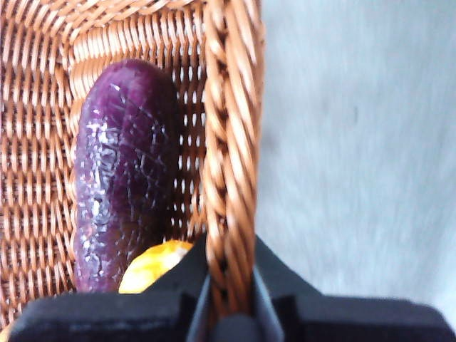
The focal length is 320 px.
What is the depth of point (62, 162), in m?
0.23
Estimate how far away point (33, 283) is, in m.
0.22
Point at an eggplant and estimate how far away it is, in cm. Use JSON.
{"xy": [125, 172], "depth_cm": 15.3}
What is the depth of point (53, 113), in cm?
22.6
